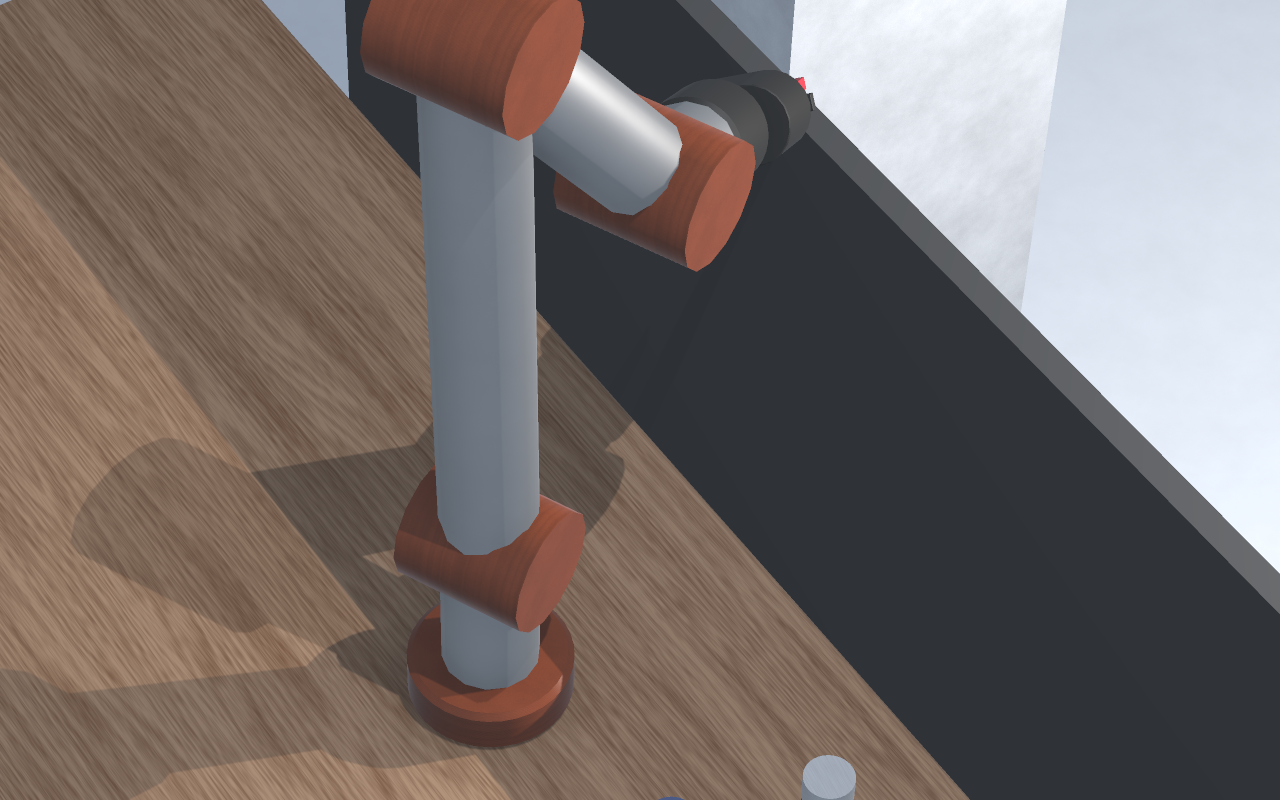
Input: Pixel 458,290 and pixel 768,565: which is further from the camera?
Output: pixel 768,565
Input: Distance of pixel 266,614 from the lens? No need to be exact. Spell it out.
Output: eight feet
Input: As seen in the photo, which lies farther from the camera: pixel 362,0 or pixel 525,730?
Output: pixel 362,0
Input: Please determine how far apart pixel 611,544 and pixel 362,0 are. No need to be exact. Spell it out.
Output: two feet
